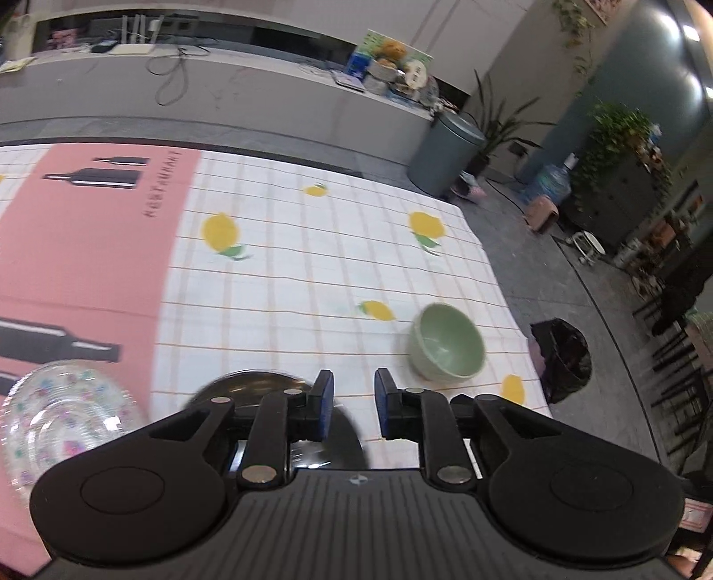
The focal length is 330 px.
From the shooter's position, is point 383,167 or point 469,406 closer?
point 469,406

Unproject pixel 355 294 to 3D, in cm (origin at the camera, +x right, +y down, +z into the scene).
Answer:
(-0.3, -0.5, 41.9)

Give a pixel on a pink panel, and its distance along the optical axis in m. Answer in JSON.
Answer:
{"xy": [80, 250], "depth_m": 0.283}

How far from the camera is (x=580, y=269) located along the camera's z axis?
205.6 cm

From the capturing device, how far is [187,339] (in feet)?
0.959

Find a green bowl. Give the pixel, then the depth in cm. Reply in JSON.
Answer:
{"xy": [448, 346], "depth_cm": 40.4}

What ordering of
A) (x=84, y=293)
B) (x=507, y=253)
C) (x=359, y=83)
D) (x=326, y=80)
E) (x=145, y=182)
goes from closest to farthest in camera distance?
(x=84, y=293), (x=145, y=182), (x=326, y=80), (x=359, y=83), (x=507, y=253)

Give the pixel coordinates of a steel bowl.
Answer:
[263,388]

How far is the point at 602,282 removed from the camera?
7.172ft

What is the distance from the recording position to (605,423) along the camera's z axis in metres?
1.151

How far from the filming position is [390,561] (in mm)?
38

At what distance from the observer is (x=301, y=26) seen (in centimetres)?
117.3

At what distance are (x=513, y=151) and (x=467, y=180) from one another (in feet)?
2.465

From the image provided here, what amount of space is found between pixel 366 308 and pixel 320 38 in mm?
1567

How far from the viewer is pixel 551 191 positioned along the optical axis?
6.745ft

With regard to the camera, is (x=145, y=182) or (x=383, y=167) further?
(x=383, y=167)

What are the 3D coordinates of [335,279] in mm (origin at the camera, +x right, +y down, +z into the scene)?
(-29, -24, 420)

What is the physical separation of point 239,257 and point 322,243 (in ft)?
0.396

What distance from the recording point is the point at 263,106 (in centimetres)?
125.8

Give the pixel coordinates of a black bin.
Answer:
(562, 357)

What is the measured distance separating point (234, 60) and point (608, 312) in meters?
2.702

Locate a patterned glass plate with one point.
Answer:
(58, 411)
